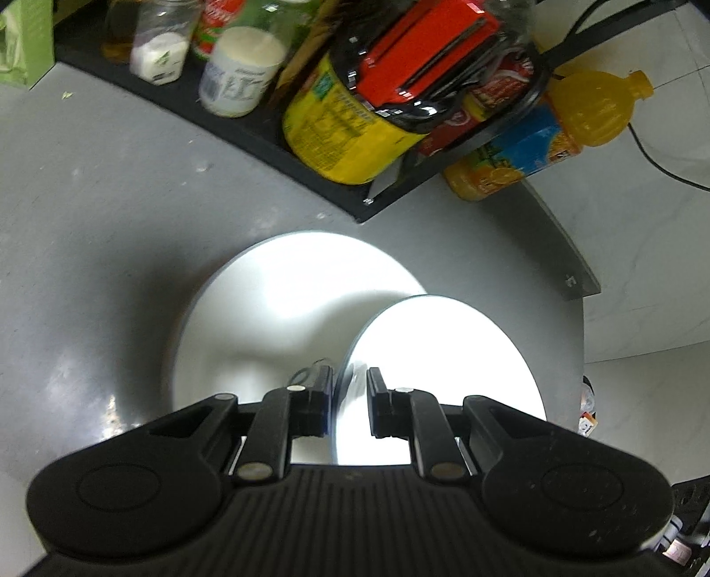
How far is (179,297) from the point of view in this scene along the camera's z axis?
0.19m

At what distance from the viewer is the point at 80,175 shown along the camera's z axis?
16.2cm

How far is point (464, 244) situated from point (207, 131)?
30.0 centimetres

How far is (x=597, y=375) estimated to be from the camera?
921 mm

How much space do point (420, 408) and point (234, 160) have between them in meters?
0.23

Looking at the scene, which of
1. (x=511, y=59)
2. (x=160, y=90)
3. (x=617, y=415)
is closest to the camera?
(x=160, y=90)

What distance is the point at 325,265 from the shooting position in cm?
22.5

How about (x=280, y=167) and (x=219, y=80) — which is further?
(x=280, y=167)

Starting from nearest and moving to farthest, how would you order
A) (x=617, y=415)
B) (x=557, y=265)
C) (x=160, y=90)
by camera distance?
1. (x=160, y=90)
2. (x=557, y=265)
3. (x=617, y=415)

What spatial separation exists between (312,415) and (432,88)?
200 mm

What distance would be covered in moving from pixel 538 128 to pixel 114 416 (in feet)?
1.41

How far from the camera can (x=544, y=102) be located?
0.25 meters

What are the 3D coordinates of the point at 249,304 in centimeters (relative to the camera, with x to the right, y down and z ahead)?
(-6.4, 0.5, 19.5)

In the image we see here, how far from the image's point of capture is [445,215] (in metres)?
0.36

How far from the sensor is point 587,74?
207mm

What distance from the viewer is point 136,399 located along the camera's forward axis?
165mm

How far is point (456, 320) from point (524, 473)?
0.15 meters

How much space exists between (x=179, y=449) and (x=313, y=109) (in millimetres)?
215

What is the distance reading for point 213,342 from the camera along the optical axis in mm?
176

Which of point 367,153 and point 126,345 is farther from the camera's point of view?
point 367,153

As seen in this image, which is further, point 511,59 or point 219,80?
point 511,59

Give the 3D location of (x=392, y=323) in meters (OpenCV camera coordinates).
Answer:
(0.022, 0.015, 0.183)

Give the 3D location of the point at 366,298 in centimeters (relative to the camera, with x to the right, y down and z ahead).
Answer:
(1.0, 0.1, 24.2)
